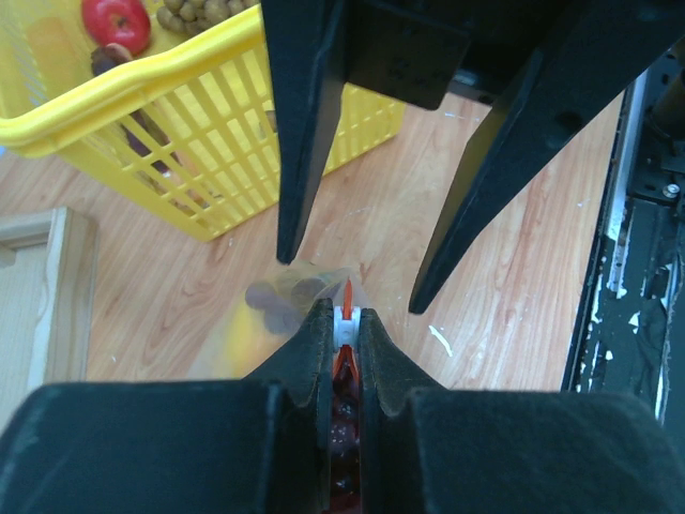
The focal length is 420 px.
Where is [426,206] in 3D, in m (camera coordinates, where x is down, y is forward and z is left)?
(-0.058, 0.444, -0.082)

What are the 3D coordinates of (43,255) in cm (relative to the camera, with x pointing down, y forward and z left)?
(-0.6, 46.4, 34.4)

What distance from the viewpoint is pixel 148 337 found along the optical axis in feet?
1.385

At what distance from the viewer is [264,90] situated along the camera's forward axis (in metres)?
0.302

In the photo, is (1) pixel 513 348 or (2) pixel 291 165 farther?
(1) pixel 513 348

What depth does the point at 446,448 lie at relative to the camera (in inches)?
1.21

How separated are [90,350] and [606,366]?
49.6 centimetres

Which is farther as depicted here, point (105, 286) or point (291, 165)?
point (105, 286)

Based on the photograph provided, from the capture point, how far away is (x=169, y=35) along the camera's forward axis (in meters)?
0.563

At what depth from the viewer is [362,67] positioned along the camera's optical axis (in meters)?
0.151

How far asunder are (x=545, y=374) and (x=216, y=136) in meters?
0.352

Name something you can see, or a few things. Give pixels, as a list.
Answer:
- zipper (349, 291)

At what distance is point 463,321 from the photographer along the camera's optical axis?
39.5 centimetres

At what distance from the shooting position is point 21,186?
510mm

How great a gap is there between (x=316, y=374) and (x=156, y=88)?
0.225m

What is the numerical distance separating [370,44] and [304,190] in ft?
0.172

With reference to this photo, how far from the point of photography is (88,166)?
0.900 ft

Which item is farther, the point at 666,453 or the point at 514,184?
the point at 514,184
